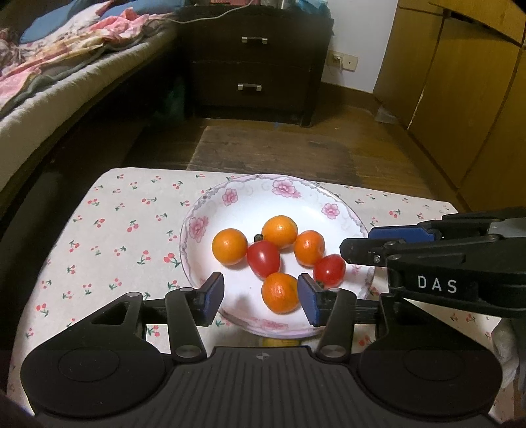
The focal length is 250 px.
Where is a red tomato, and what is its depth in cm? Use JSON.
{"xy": [329, 271], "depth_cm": 19.9}
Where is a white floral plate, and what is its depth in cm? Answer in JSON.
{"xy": [243, 202], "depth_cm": 27.5}
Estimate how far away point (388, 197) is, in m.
0.320
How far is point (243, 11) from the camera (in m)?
0.613
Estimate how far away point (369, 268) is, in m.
0.213
